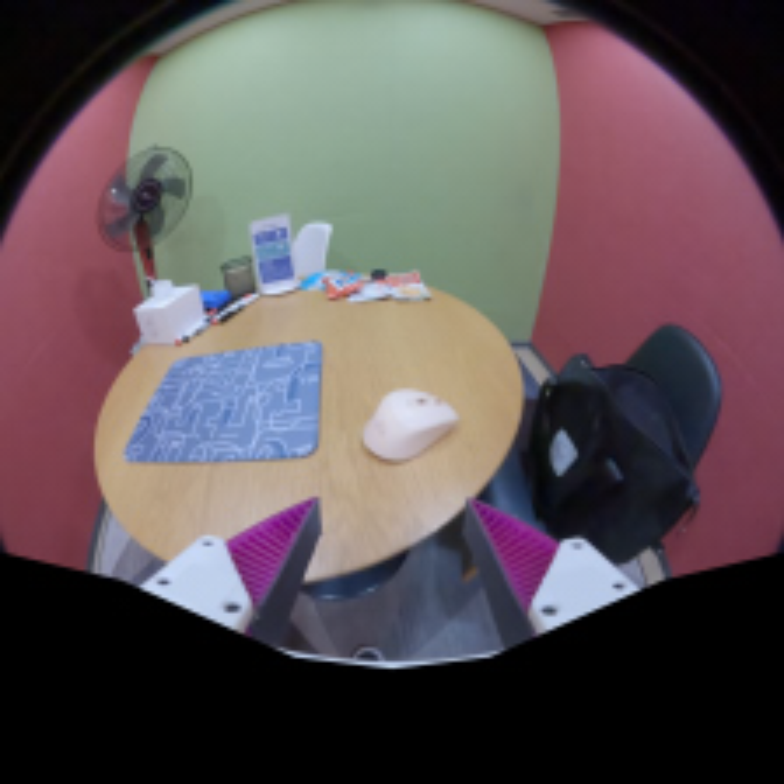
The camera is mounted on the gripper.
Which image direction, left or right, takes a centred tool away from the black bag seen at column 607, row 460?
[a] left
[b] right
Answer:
[a] left
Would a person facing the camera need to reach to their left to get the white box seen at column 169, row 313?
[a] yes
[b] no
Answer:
[b] no
